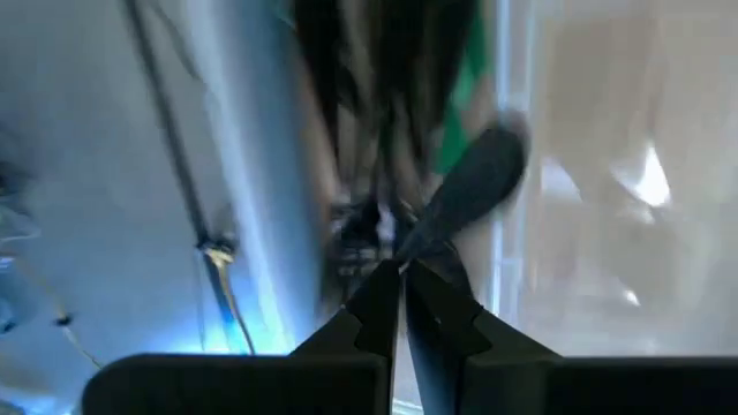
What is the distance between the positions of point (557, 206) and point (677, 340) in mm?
94

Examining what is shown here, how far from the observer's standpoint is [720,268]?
163 mm

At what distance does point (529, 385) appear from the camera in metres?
0.04

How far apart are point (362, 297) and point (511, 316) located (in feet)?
0.52

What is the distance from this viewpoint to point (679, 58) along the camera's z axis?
0.14 metres

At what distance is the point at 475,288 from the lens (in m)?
0.21

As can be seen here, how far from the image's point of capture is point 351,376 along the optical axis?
34mm

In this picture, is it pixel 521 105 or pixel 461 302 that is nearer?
pixel 461 302

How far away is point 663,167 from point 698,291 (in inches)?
2.54

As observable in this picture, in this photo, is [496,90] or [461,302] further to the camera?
[496,90]

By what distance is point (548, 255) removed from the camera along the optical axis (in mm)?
186

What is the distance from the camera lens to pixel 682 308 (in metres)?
0.18

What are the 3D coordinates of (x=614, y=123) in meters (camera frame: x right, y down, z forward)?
(0.099, -0.036, 0.152)

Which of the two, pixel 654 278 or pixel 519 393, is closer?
pixel 519 393

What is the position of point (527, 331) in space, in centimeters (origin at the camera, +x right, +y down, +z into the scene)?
(8.8, 6.8, 21.0)

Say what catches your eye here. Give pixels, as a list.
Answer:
- slim dark-handled utensil (467, 187)

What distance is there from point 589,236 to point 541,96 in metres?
0.07

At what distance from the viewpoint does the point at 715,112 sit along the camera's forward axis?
14.0 cm
